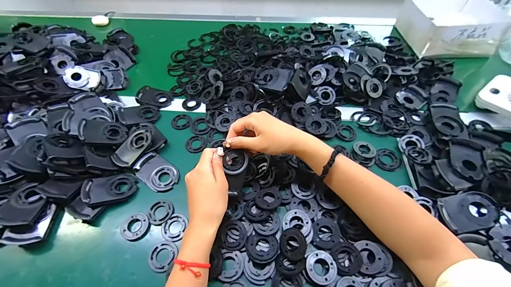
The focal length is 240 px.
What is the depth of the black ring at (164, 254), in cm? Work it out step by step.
Edges: (172, 242), (153, 270)
Real size ≈ 5.4 cm
Apparent size = sqrt((172 - 153)^2 + (270 - 242)^2) = 34 px
Depth = focal length * real size / apparent size = 240 * 5.4 / 34 = 38.1 cm
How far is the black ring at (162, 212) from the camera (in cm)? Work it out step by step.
Edges: (148, 212), (173, 212)
Real size ≈ 4.4 cm
Apparent size = 173 - 148 = 25 px
Depth = focal length * real size / apparent size = 240 * 4.4 / 25 = 42.2 cm
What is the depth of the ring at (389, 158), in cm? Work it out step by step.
Edges: (375, 159), (400, 159)
Real size ≈ 5.1 cm
Apparent size = 400 - 375 = 25 px
Depth = focal length * real size / apparent size = 240 * 5.1 / 25 = 49.0 cm
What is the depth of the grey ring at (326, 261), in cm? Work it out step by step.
Edges: (321, 250), (321, 285)
Real size ≈ 5.2 cm
Apparent size = 285 - 250 = 35 px
Depth = focal length * real size / apparent size = 240 * 5.2 / 35 = 35.7 cm
